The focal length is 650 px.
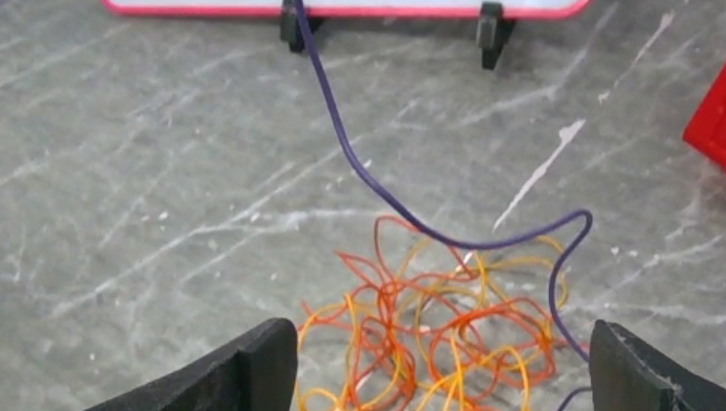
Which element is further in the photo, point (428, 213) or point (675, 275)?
point (428, 213)

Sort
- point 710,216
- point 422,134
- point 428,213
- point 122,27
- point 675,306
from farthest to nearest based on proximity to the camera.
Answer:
point 122,27 → point 422,134 → point 428,213 → point 710,216 → point 675,306

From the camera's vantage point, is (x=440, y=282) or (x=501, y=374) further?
(x=440, y=282)

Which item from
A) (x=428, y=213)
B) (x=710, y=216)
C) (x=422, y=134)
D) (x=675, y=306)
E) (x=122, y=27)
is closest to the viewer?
(x=675, y=306)

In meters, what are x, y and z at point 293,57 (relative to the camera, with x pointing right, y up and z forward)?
(-0.050, 0.112, 0.521)

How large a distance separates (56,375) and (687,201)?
0.40 m

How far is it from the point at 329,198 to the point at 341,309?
8.2 centimetres

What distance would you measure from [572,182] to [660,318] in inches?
4.08

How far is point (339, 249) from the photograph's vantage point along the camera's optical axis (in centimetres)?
41.8

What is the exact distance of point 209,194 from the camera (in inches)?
18.48

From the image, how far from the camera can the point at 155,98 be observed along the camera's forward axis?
21.05 inches

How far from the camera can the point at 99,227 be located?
1.572 ft

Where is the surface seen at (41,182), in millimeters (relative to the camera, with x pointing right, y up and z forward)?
(-231, 15, 518)

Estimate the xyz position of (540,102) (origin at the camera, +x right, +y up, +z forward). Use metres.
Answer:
(0.122, 0.070, 0.438)

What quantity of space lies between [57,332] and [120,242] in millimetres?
69

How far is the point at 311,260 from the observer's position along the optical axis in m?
0.42

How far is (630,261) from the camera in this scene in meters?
0.36

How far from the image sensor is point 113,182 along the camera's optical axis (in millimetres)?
498

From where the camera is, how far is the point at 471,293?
1.236 feet

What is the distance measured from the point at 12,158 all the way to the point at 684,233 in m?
0.49

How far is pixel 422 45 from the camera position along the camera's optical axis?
49.3 cm

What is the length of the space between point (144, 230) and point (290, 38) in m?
0.17

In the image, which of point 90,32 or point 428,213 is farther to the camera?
point 90,32
